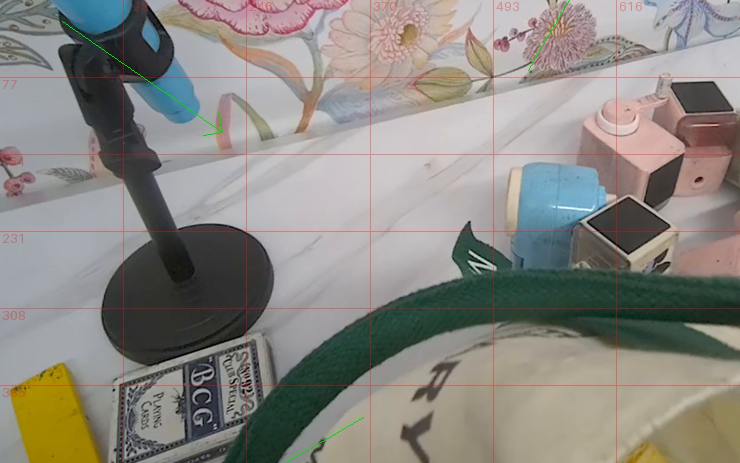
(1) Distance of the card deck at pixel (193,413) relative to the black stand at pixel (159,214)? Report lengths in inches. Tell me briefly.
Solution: 4.5 inches
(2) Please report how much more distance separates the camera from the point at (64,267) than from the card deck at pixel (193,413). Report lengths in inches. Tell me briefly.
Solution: 4.7 inches, approximately.
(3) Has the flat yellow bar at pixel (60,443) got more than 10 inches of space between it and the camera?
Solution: yes
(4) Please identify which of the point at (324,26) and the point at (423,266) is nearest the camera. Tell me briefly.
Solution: the point at (423,266)
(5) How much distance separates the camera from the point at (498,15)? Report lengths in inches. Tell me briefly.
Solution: About 22.5 inches.
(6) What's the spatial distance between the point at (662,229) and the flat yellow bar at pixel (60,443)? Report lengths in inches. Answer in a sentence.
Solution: I'd say 14.9 inches.
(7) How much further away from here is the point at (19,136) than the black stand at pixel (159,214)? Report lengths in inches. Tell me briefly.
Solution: Close to 6.4 inches.
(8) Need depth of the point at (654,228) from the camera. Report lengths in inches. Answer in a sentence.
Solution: The depth is 13.4 inches.
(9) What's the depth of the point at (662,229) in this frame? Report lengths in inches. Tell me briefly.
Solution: Roughly 13.3 inches.
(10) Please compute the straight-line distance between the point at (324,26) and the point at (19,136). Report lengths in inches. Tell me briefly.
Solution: 10.4 inches
